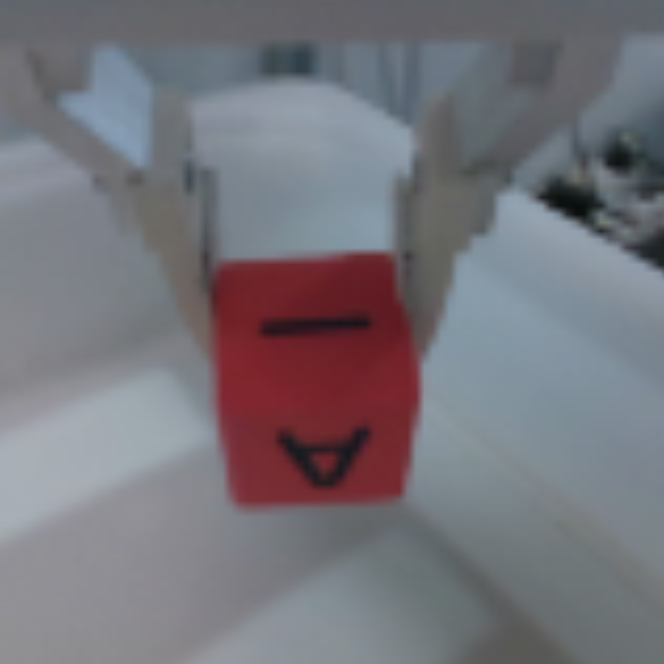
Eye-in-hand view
Q: what depth is the spot at pixel column 390, row 79 at
(in centimetres) Round it. Return JSON.
A: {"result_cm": 99}
Q: What's the camera depth reading for the spot at pixel column 390, row 516 in centimetres? Round it. Return JSON.
A: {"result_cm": 33}
Q: please estimate depth for the spot at pixel column 281, row 189
(in centimetres) Round it. Return JSON.
A: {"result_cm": 38}
Q: Please tell me whether the spot at pixel column 558, row 147 or the spot at pixel column 315, row 172 is farther from the camera. Return JSON.
A: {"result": "spot at pixel column 558, row 147"}
Q: How much distance separates the camera from the spot at pixel column 180, row 449 in centimetres? Round it. Return JSON.
A: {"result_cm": 34}
Q: Depth to the spot at pixel column 12, row 491, please. (in centimetres) Round it. Return JSON.
A: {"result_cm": 32}
